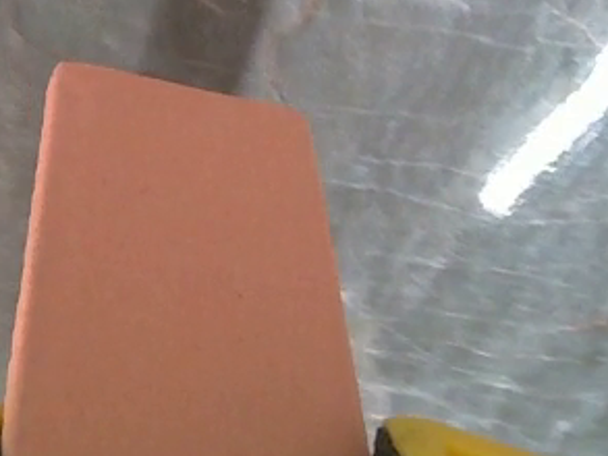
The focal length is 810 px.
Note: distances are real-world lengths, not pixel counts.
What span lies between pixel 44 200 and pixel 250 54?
0.067 meters

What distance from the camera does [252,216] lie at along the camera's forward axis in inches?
4.08

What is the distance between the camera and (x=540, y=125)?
0.152 metres

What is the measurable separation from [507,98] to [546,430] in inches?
4.03

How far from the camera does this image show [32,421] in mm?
78

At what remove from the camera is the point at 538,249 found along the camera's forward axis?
17.4cm

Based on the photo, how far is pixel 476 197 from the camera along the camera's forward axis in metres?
0.167

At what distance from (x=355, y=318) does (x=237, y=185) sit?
3.85 inches

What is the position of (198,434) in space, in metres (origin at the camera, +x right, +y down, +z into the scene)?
(-0.011, 0.021, 0.083)

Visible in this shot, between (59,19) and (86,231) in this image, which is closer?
(86,231)

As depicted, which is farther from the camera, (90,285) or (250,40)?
(250,40)

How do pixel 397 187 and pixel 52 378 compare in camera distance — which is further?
pixel 397 187

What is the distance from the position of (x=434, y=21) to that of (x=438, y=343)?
87 mm

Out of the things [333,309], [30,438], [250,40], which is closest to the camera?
[30,438]

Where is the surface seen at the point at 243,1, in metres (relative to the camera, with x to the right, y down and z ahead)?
(-0.011, -0.041, 0.142)

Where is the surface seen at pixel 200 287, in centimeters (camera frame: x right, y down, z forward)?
(-1.2, 0.7, 9.4)

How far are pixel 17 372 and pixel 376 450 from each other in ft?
0.127

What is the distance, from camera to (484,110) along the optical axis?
15.2 cm

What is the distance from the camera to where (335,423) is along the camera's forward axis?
3.58 inches

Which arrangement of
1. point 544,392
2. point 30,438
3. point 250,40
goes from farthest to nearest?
point 544,392, point 250,40, point 30,438

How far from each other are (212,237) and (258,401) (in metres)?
0.021

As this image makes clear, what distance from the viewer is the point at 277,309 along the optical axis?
3.80 inches

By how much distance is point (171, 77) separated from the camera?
15.6cm
